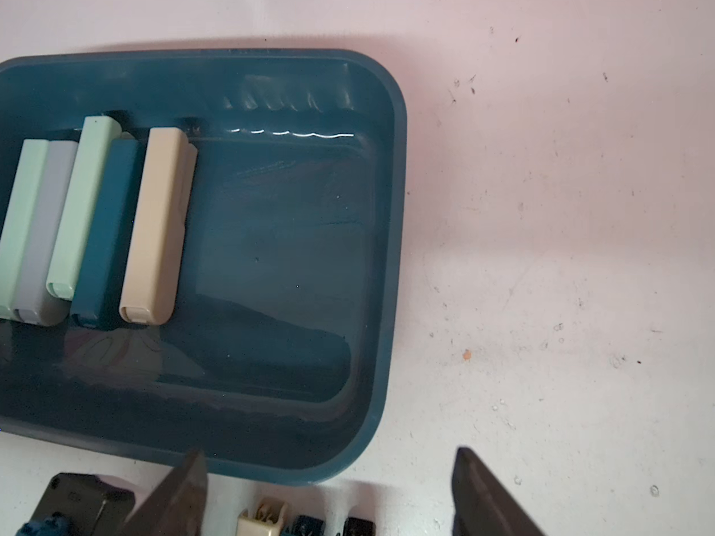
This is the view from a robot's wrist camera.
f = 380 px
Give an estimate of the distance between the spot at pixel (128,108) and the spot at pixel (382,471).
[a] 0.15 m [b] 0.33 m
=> b
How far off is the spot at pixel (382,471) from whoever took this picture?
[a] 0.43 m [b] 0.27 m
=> b
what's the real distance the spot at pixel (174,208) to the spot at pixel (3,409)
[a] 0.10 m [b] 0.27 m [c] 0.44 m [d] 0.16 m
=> d
